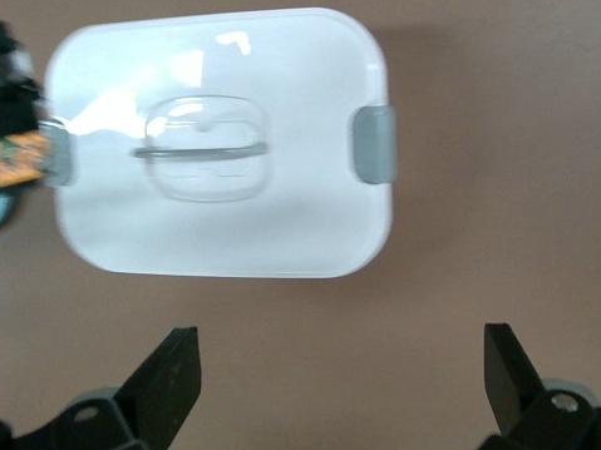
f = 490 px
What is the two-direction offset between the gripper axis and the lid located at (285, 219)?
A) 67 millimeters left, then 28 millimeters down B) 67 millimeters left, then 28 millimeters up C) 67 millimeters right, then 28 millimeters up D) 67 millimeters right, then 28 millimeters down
A)
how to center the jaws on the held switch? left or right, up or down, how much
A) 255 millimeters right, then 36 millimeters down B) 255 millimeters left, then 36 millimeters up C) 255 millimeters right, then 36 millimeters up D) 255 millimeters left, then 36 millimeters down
B)
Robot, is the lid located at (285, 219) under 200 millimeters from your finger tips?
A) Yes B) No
B)
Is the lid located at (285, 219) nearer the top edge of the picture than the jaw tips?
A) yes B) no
A)
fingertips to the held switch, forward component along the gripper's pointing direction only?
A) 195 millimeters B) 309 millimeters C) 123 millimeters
A)
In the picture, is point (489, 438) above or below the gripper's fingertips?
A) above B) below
B)
